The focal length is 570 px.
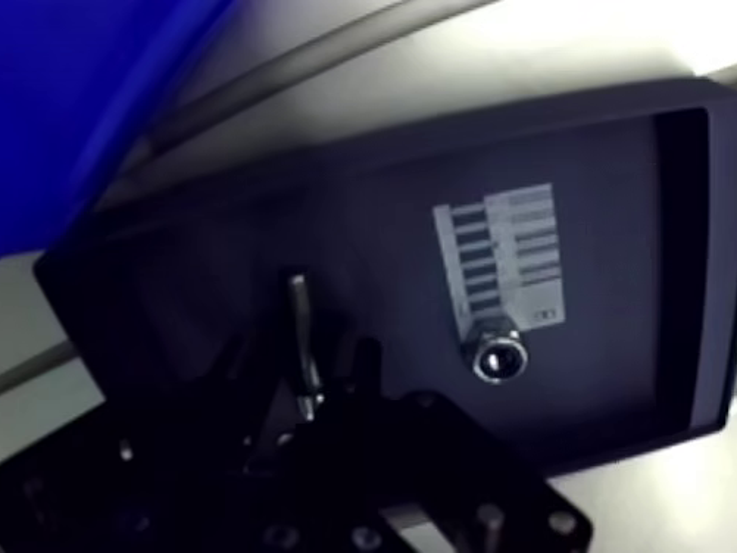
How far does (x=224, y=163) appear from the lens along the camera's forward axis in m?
0.164

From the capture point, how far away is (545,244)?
0.547 feet

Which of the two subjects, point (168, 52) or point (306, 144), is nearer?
point (168, 52)

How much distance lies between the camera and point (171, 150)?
16.3cm

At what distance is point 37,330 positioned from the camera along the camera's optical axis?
7.72 inches

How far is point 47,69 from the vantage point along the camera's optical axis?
147mm

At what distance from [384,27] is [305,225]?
63 millimetres

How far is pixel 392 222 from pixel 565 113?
0.198ft

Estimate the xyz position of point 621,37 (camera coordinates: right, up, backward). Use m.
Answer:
(0.072, 0.070, -0.140)

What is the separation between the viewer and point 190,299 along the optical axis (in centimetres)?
18.2

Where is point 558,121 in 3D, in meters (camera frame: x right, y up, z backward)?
(0.045, 0.038, -0.127)

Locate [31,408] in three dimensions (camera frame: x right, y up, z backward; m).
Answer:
(-0.154, -0.058, -0.218)

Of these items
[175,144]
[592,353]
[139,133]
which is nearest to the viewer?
[139,133]

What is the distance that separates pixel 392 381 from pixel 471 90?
101 millimetres

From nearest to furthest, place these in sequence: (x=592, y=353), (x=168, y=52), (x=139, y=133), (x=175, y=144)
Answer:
(x=168, y=52) → (x=139, y=133) → (x=175, y=144) → (x=592, y=353)

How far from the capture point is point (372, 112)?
0.511ft

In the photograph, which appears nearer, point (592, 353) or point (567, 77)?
point (567, 77)

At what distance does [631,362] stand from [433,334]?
0.248 ft

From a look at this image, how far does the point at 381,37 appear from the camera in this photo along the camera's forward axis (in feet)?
0.492

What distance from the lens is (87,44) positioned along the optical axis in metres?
0.144

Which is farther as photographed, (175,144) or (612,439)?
(612,439)

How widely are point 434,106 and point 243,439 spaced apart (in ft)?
0.338
